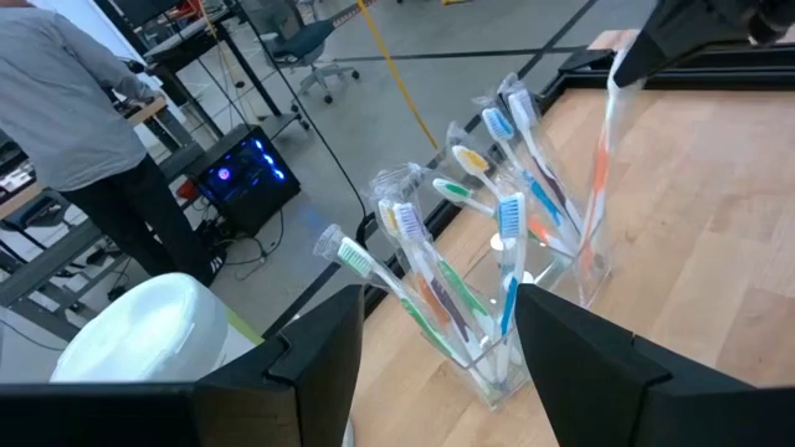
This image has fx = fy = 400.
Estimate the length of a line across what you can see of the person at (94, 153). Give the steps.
Physical span ≈ 68.1 cm
Edges: (59, 194), (151, 88)
Span in the image = √((151 - 59)² + (194 - 88)²) = 140 px
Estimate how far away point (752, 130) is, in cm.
43.2
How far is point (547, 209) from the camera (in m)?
0.352
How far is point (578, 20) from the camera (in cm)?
264.3
